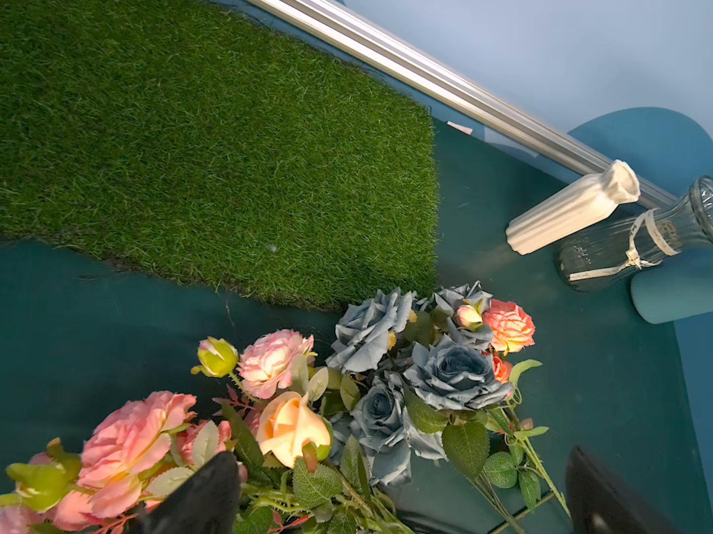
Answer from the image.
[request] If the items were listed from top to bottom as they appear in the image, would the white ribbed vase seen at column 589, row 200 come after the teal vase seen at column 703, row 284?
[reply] no
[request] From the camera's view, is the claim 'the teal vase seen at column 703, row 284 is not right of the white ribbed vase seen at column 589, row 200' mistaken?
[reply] yes
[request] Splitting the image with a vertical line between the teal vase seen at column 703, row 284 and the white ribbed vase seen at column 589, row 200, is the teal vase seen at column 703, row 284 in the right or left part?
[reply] right
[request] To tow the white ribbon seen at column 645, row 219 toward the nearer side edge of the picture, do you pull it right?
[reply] yes
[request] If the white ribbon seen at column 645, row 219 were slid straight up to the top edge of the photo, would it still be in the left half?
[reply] no
